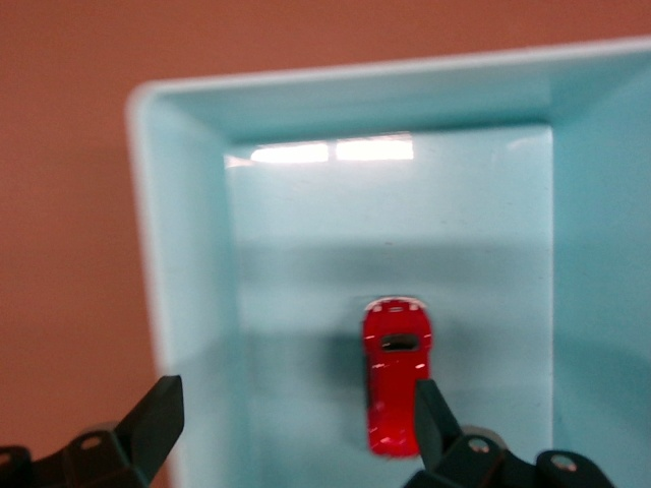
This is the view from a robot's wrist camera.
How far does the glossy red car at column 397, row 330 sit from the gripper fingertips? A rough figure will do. Straight-line range from the fingertips to the glossy red car at column 397, row 330: 10 centimetres.
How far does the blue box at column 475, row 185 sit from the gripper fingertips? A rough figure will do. Straight-line range from the fingertips to the blue box at column 475, row 185: 19 centimetres.
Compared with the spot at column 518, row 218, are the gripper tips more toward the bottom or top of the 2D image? The gripper tips are nearer the bottom of the 2D image than the spot at column 518, row 218.
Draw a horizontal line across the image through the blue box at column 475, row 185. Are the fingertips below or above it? In the image, the fingertips are below the blue box at column 475, row 185.
